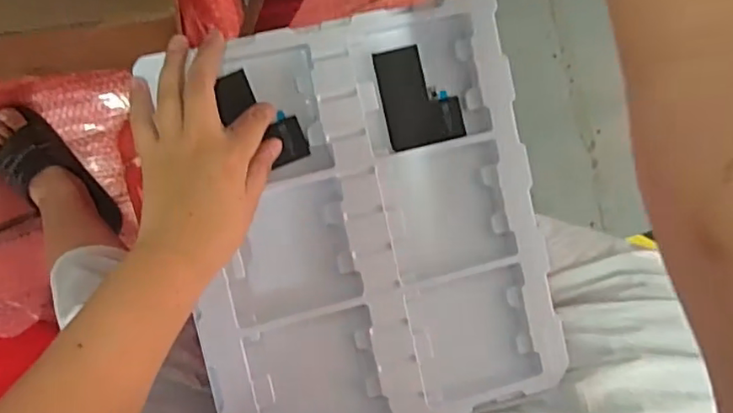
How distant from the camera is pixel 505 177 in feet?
1.554

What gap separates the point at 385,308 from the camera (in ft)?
1.460

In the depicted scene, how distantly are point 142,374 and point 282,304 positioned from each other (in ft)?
0.455

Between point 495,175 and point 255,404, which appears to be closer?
point 255,404

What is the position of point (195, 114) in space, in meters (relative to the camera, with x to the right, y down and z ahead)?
(-0.107, -0.058, 0.351)

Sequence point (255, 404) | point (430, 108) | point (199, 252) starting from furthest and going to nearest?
1. point (430, 108)
2. point (255, 404)
3. point (199, 252)

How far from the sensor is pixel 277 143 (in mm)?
416

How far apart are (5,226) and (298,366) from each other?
68.4 cm

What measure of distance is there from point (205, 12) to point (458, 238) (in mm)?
584

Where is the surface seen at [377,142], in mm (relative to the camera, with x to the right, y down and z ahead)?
(6, -48, 444)

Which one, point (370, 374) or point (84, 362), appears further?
point (370, 374)

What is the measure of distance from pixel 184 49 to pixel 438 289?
0.264m

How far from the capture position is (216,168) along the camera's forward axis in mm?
349

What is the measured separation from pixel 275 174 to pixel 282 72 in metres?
0.076

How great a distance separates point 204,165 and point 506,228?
0.249m

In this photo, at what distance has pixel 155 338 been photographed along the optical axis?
316 millimetres

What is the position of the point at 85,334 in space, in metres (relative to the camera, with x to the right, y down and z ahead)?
(-0.156, 0.071, 0.295)

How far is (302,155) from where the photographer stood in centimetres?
43.3

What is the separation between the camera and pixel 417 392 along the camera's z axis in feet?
1.488

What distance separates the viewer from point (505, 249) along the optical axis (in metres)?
0.481

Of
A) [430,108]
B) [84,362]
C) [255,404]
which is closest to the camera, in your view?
[84,362]

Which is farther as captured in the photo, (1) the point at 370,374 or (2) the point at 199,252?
(1) the point at 370,374

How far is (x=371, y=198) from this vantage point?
44.1cm
